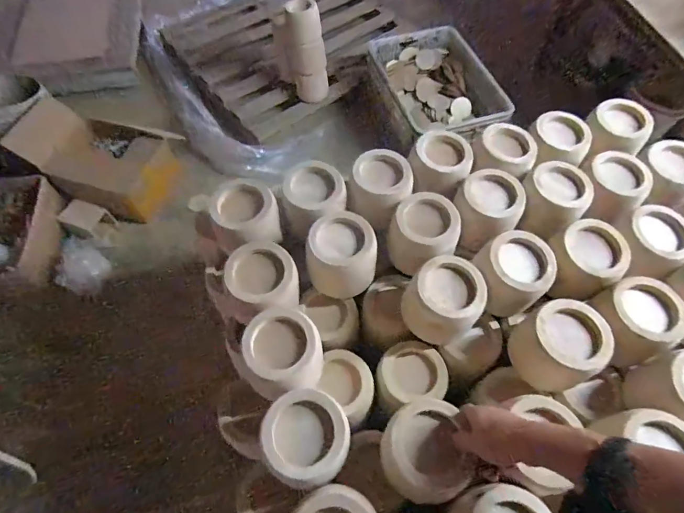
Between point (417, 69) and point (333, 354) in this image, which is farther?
point (417, 69)

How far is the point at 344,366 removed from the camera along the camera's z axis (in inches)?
30.38

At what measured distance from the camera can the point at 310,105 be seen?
172.0cm

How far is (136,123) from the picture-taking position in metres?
1.629

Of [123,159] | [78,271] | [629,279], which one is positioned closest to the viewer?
[629,279]

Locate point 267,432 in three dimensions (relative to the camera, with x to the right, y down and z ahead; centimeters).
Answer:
(-10.6, 25.2, 59.1)

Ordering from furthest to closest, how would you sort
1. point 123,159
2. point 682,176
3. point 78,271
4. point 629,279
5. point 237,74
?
point 237,74 > point 123,159 > point 78,271 > point 682,176 > point 629,279

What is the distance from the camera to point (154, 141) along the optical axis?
1.593 metres

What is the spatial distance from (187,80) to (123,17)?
1.458ft

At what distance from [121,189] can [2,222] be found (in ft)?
1.224

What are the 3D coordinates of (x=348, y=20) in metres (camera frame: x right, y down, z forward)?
(0.030, -1.190, 2.083)

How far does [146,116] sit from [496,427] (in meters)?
1.682

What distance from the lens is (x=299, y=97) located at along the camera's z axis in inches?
67.49

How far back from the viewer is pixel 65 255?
143.0cm

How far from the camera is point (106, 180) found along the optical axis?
1.524 metres

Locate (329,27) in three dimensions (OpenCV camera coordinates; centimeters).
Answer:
(-6.6, -117.3, 211.3)

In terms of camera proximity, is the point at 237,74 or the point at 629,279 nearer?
the point at 629,279

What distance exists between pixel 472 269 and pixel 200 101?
4.737 feet

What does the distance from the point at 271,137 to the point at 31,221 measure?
920 millimetres

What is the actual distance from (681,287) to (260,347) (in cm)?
72.8

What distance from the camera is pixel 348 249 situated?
0.743 meters

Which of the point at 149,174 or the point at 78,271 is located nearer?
the point at 78,271

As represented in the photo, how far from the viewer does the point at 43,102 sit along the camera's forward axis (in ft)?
4.762
